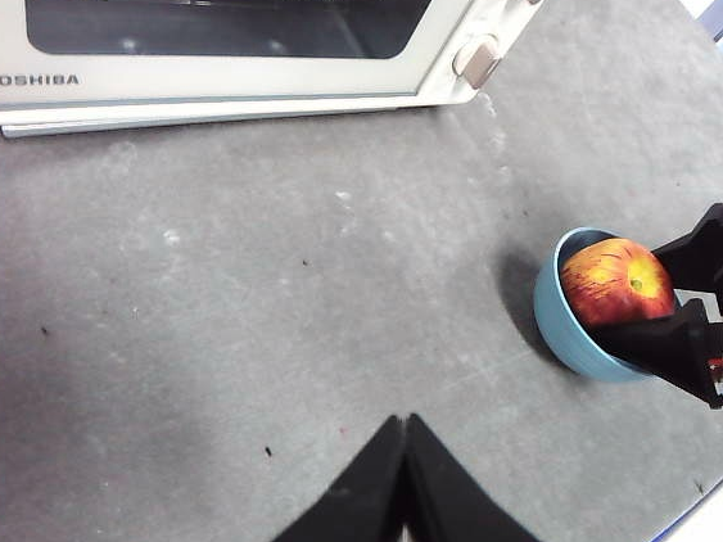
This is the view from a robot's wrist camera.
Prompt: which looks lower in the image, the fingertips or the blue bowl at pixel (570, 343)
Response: the fingertips

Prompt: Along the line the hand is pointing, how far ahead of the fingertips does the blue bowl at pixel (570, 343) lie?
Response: 0.248 m

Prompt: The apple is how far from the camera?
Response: 0.389 m

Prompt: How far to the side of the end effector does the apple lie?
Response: 0.138 m right

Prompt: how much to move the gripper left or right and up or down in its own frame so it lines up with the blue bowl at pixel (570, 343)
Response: 0.109 m right; 0.099 m down

